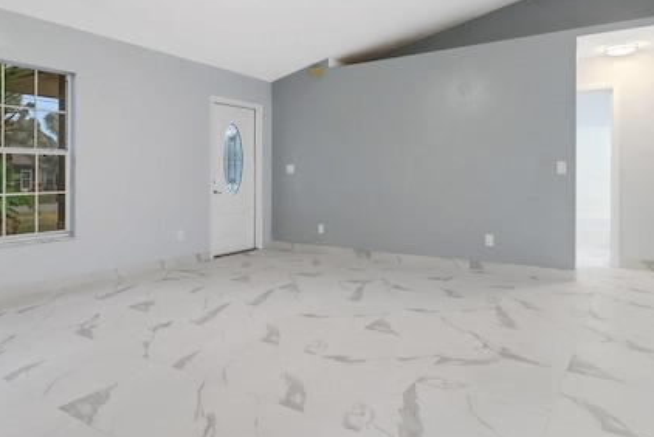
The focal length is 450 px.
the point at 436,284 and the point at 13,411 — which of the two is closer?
the point at 13,411

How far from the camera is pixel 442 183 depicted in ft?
18.8

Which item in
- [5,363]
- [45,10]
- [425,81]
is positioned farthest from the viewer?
[425,81]

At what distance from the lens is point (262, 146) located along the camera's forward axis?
671 cm

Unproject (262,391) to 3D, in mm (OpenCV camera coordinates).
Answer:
(-335, 874, 2299)

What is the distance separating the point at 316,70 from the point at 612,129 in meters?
3.84

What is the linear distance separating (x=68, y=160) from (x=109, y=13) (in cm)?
150

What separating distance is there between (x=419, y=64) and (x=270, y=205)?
2947mm

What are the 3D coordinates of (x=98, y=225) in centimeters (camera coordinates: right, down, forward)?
(-241, 7, 456)

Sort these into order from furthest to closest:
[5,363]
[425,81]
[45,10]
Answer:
[425,81] → [45,10] → [5,363]

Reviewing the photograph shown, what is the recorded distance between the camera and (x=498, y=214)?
5.43 m

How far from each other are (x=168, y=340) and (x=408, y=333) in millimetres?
1639

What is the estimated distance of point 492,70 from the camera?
534 centimetres

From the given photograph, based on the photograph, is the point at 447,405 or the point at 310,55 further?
the point at 310,55

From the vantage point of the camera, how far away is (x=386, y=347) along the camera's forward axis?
2.95m

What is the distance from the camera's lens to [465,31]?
19.9 ft

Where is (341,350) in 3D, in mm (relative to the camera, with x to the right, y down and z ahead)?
(80, 830, 2885)

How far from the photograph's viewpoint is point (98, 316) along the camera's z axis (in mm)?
3408

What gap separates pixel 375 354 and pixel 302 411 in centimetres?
83

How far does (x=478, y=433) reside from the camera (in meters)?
2.00

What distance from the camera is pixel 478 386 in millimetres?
2434

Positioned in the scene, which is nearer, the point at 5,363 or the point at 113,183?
the point at 5,363

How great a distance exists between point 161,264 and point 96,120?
1.80 m
